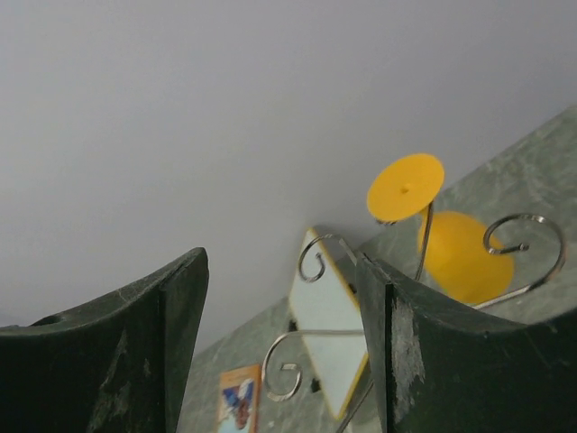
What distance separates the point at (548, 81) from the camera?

58.9 cm

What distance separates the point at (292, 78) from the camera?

53.2 cm

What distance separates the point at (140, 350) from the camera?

8.5 cm

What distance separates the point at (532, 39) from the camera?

53.7 cm

